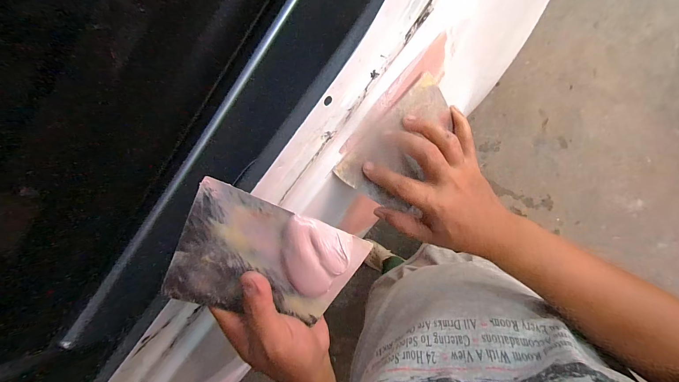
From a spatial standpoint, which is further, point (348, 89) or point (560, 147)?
point (560, 147)

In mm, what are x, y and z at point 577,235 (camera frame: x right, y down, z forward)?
(1093, 206, 1310)

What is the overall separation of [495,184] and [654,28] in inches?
39.40

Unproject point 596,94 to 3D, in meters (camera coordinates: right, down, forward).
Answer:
(1.183, -0.444, 1.313)

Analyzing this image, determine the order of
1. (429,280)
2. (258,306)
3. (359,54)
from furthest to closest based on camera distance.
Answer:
1. (429,280)
2. (359,54)
3. (258,306)

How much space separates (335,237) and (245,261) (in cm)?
7.2

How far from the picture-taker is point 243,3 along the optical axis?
0.368m

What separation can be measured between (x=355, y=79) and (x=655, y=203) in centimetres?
169.4

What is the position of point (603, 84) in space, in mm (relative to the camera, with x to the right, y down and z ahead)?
(1212, -491, 1309)

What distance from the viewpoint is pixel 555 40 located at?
132.0 centimetres

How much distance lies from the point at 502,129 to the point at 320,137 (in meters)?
1.352

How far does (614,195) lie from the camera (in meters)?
1.300

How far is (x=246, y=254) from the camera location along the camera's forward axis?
0.219 meters

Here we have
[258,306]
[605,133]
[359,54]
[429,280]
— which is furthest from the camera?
[605,133]

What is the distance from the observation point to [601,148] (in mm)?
1300

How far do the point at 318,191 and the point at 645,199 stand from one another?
1.671 metres

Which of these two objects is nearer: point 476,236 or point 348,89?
point 348,89

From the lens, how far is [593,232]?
4.304 ft

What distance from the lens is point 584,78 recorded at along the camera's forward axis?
1.318m

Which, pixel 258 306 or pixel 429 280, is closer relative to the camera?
pixel 258 306

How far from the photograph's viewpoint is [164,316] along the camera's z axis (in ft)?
0.964

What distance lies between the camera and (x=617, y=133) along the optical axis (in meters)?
1.285
